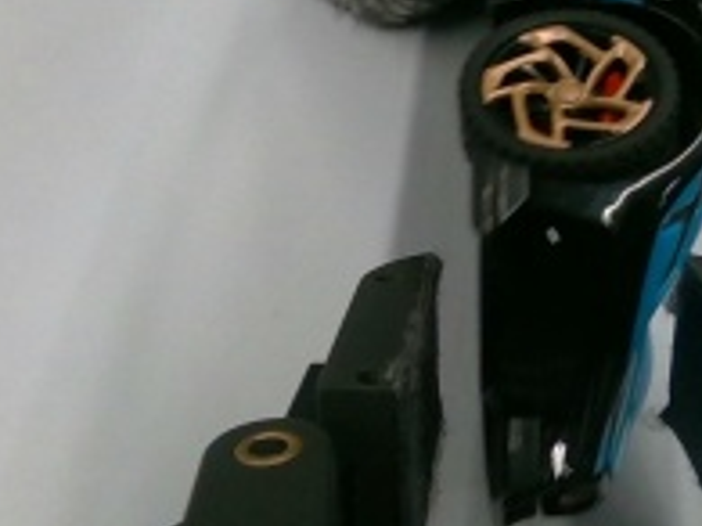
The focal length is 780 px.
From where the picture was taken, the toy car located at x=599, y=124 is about 7cm away.
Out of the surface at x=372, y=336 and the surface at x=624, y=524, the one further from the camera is the surface at x=624, y=524.
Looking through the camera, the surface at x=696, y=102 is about 7cm away.
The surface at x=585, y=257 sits 7cm from the camera.
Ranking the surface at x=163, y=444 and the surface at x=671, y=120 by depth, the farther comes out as the surface at x=163, y=444.
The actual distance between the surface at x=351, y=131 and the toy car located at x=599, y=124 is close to 10cm.
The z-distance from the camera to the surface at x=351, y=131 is 16cm.
